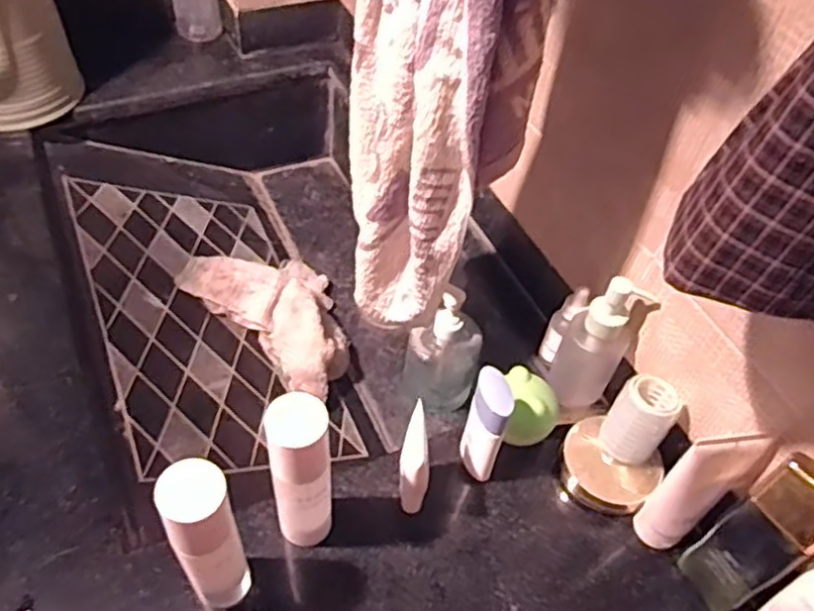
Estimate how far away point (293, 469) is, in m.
0.476
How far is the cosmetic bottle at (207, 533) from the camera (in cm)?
46.8
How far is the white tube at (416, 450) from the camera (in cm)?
55.5
